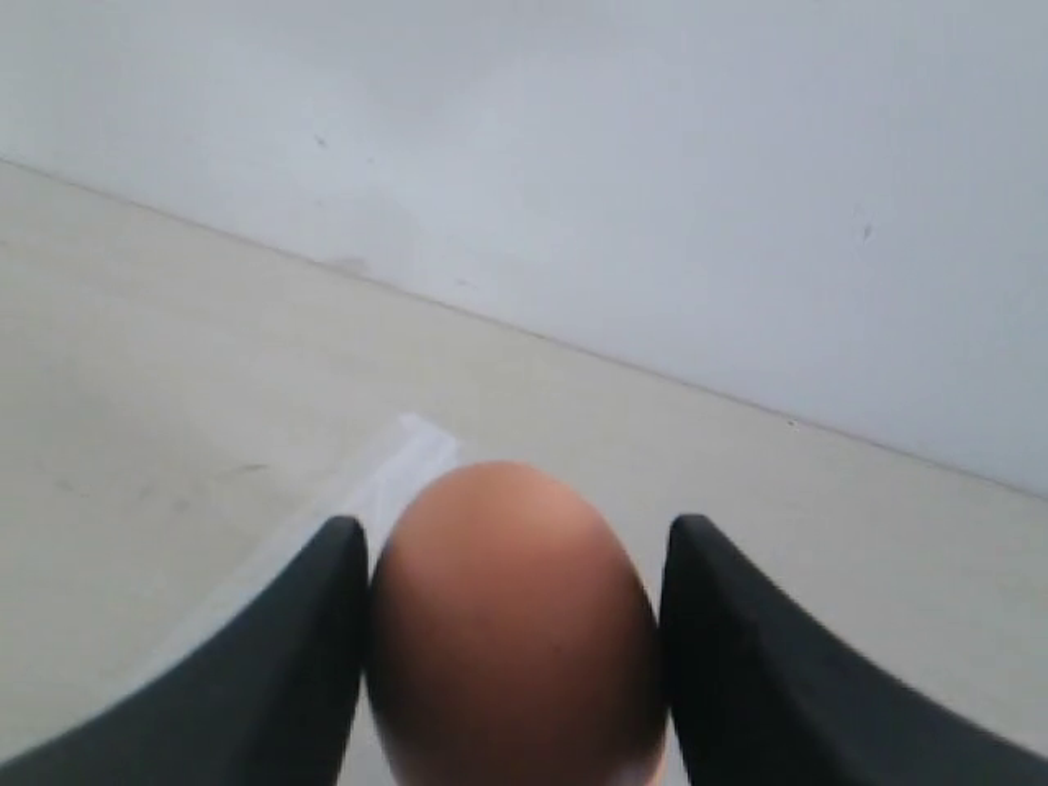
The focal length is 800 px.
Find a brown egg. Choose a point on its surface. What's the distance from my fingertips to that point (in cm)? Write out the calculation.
Where the fingertips would meet: at (517, 573), depth ≈ 12.0 cm
Brown egg: at (511, 641), depth ≈ 9.5 cm
Ahead = object depth - fingertip depth = 9.5 - 12.0 = -2.5 cm
Right of the fingertips ≈ -0.1 cm
Down from the fingertips ≈ 0.1 cm
Distance = √(ahead² + right² + down²) = √((-2.5)² + (-0.1)² + 0.1²) = 2.5 cm
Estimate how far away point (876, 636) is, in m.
0.300
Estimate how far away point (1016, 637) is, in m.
0.310
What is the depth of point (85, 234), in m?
0.387
